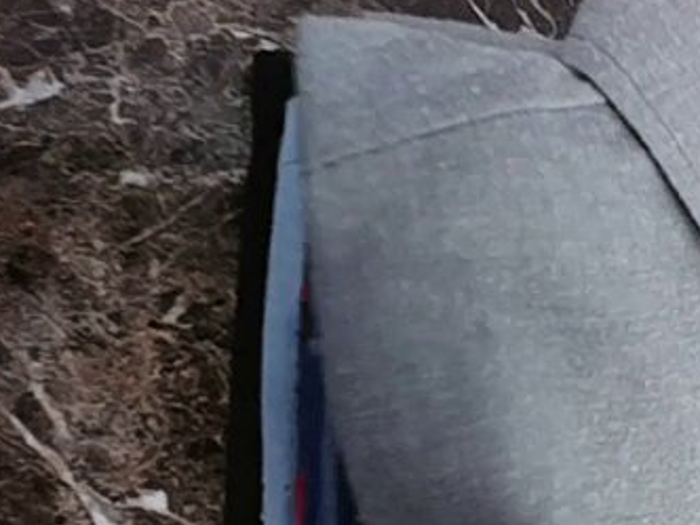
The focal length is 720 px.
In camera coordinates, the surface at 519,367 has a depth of 9.5 cm.
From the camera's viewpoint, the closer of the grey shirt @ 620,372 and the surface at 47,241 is the grey shirt @ 620,372.
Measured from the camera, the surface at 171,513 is 19.6 cm away.
